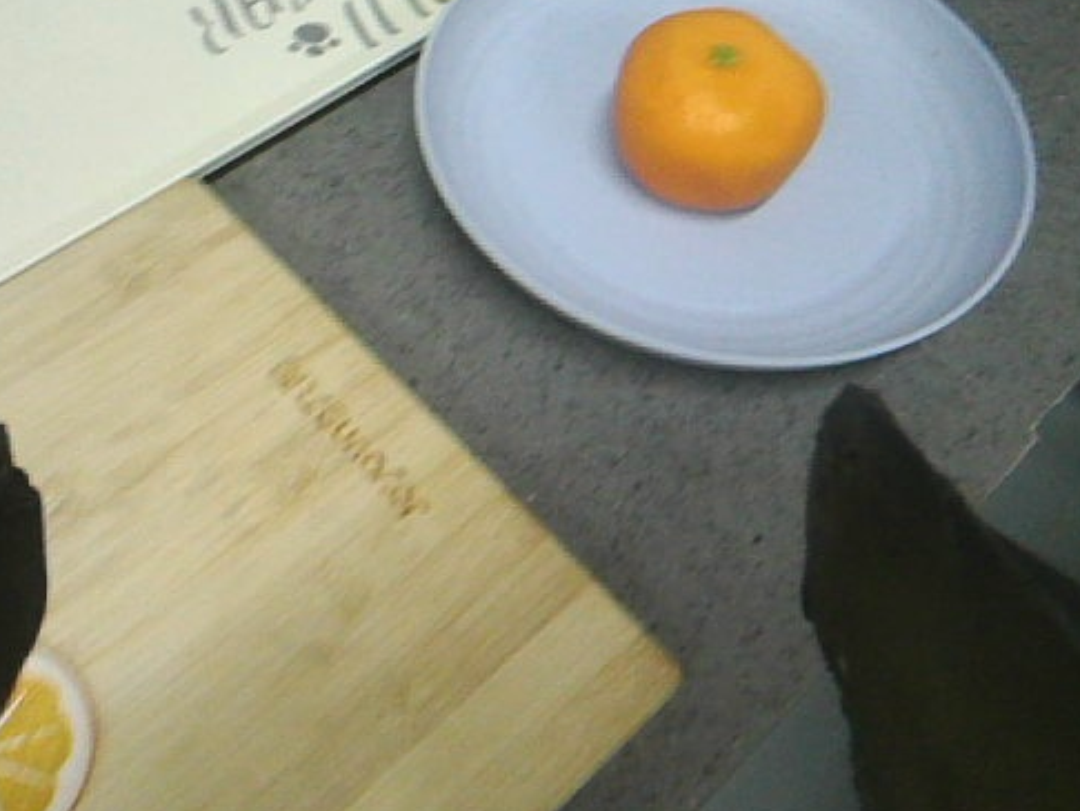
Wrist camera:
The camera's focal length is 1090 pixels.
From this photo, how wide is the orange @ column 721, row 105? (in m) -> Probably around 0.070 m.
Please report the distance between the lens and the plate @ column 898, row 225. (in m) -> The depth is 0.396 m.
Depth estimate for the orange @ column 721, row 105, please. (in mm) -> Estimated at 363 mm.
